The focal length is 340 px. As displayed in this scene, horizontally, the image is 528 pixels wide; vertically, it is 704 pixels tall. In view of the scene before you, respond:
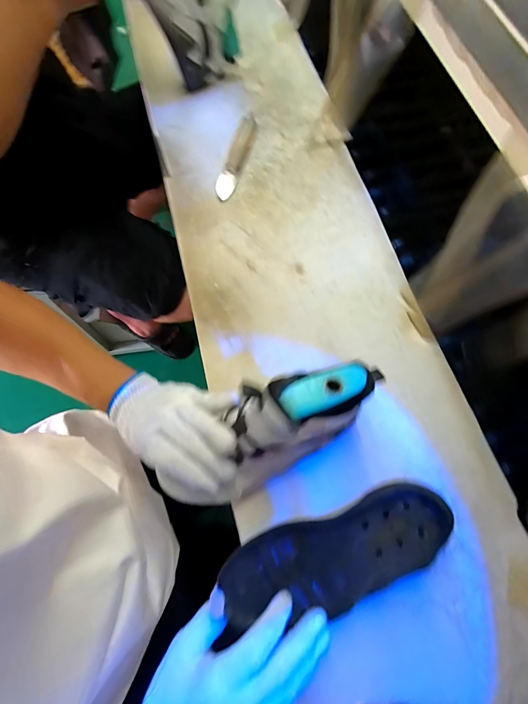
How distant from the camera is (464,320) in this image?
39.4 cm

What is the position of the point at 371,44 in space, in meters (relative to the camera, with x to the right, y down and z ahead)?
(0.133, -0.381, 0.426)

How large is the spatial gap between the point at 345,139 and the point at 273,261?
255 mm

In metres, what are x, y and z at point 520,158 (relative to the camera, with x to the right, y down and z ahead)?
(0.215, -0.162, 0.287)

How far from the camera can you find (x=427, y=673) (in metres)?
0.326

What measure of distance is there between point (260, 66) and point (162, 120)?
228mm

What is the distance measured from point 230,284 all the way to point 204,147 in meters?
0.305

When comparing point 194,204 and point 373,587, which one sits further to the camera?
point 194,204

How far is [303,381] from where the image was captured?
302mm

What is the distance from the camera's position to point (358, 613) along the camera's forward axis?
350 millimetres

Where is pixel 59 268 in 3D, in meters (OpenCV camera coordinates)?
(-0.364, -0.149, 0.613)

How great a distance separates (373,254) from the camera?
490 mm

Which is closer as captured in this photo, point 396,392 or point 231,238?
point 396,392

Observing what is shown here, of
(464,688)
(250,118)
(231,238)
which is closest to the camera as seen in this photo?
(464,688)

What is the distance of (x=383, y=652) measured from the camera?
1.101ft

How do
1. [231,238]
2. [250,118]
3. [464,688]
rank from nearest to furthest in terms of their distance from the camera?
[464,688] → [231,238] → [250,118]

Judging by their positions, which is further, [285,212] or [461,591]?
[285,212]

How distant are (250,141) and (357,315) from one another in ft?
1.122

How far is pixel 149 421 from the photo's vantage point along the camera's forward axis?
0.356m

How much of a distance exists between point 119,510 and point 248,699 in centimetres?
20.1

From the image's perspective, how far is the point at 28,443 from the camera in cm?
40.4

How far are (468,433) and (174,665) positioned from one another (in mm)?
389

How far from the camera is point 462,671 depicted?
1.067 ft
